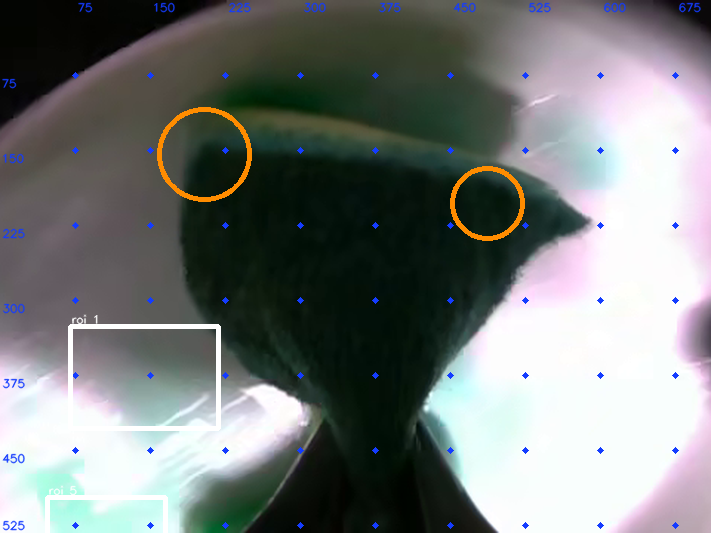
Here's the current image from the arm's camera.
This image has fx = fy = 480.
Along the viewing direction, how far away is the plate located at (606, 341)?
Somewhere near 117 mm.
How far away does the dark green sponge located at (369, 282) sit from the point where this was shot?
I'd say 82 mm.
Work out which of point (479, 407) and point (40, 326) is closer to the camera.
Closer: point (40, 326)
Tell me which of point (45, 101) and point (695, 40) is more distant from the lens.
My answer is point (695, 40).
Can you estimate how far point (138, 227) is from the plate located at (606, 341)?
Roughly 108 mm in a straight line.
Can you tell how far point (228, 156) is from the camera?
It's roughly 86 mm from the lens.
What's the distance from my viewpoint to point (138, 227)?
Estimated at 88 mm.
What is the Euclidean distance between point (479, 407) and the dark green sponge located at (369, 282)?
Looks like 53 mm.
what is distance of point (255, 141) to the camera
It's roughly 85 mm from the lens.
